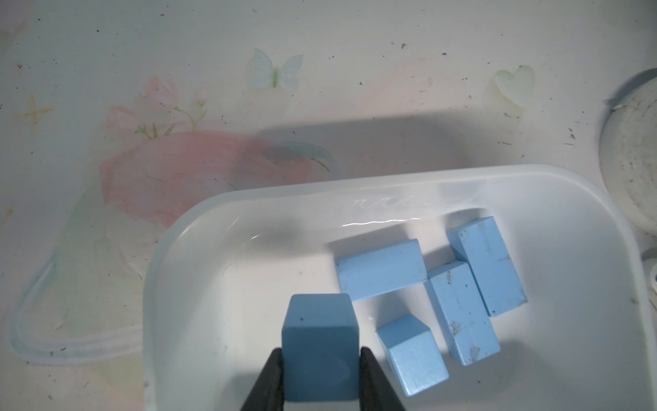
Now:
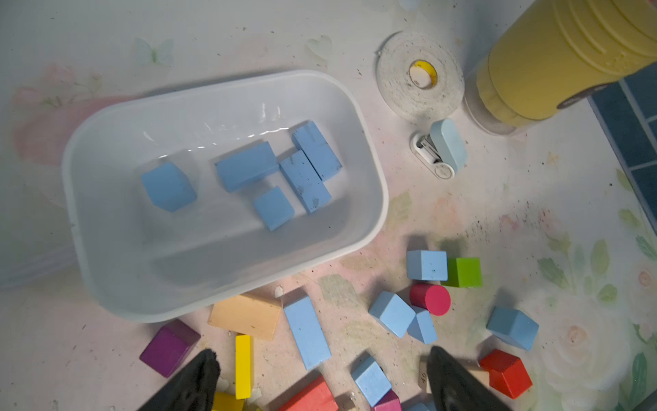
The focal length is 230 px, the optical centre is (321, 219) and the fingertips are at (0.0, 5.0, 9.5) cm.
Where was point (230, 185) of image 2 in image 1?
[352, 297]
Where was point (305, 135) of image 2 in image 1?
[477, 239]
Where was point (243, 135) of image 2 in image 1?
[380, 219]
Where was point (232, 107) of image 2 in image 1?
[389, 198]
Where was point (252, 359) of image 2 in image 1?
out of view
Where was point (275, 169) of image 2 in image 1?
[421, 283]
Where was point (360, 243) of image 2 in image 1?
out of view
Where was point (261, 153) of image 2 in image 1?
[406, 257]
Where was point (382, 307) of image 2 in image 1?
out of view
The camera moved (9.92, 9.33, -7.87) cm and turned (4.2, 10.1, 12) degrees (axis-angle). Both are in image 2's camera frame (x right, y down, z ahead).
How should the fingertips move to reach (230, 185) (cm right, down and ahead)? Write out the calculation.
Match in image 1: (352, 297)
Lens distortion: small
Corrected for the turn = (352, 297) rotated by (-4.2, -10.1, -12) degrees = (329, 311)
Parallax in y = 311 - 185 = 126 px
Pixels from centre = 311 - 219 = 92 px
Depth = (focal length × move down - pixels from centre × move ahead) / parallax = (230 × 9.33 - 92 × (-7.87)) / 126 = (2145.9 - (-724.04)) / 126 = 2869.94 / 126 = 22.8 cm
Right of the camera ≈ -9.0 cm
Down from the camera ≈ -3.2 cm
From the fingertips = (right, down, depth) - fingertips = (-9.0, -3.2, 22.8) - (0.0, 5.0, 9.5) = (-9.0, -8.2, 13.3) cm
Between the fingers? no
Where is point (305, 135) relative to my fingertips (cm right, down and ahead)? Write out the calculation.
Match in image 1: (477, 239)
Lens distortion: small
Corrected for the turn = (477, 239) rotated by (-4.2, -10.1, -12) degrees = (427, 227)
Parallax in x = 427 - 305 = 122 px
Pixels from centre = 427 - 321 = 106 px
Depth = (focal length × move right - pixels from centre × move ahead) / parallax = (230 × 9.92 - 106 × (-7.87)) / 122 = (2281.6 - (-834.22)) / 122 = 3115.82 / 122 = 25.5 cm
Right of the camera ≈ -1.8 cm
Down from the camera ≈ -8.8 cm
From the fingertips = (right, down, depth) - fingertips = (-1.8, -8.8, 25.5) - (0.0, 5.0, 9.5) = (-1.8, -13.8, 16.0) cm
Between the fingers? no
